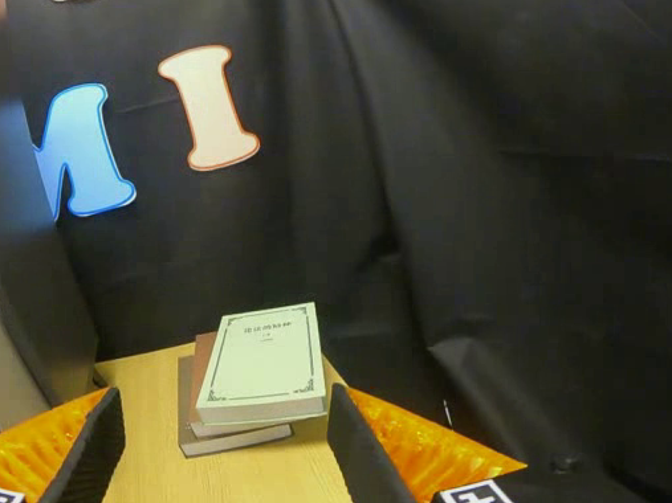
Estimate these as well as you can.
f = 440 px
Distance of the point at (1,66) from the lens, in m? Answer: That's 0.426 metres.
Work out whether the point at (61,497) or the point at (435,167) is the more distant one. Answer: Looks like the point at (435,167).
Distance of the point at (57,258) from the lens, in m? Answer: It's roughly 0.565 metres from the lens.
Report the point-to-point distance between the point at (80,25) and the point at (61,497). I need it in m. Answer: 0.971 metres or so.
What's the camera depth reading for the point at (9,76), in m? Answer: It's roughly 0.458 metres from the lens.
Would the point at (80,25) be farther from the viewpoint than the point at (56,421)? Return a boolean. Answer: true
